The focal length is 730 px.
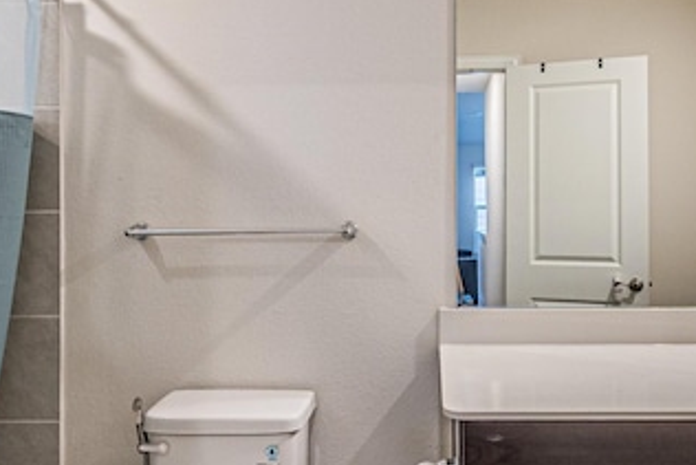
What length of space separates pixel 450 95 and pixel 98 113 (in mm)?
973

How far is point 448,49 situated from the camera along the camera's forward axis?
78.6 inches

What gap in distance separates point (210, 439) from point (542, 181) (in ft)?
3.54

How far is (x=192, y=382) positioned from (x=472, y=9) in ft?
4.20

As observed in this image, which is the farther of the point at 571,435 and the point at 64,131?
the point at 64,131

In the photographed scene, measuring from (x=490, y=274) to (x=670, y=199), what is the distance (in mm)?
536

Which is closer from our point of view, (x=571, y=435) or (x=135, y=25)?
(x=571, y=435)

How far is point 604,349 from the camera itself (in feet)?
6.20

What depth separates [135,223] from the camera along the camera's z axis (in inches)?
82.7

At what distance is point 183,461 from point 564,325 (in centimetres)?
104

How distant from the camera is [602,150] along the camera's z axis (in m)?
1.94

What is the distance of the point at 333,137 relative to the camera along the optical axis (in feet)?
6.67

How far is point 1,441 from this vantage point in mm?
2136

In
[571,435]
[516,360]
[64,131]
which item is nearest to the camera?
[571,435]

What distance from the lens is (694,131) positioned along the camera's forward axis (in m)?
1.91

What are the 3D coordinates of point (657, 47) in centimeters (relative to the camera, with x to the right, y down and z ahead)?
(85, -51, 192)

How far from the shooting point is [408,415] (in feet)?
6.70

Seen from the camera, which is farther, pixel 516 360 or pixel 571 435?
pixel 516 360

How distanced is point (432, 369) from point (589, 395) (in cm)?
64

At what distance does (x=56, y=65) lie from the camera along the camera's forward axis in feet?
6.90

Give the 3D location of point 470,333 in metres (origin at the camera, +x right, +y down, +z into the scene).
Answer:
(0.34, 0.28, 2.00)

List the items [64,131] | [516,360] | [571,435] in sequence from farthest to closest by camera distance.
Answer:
1. [64,131]
2. [516,360]
3. [571,435]

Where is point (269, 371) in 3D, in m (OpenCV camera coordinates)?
(-0.21, 0.38, 2.07)
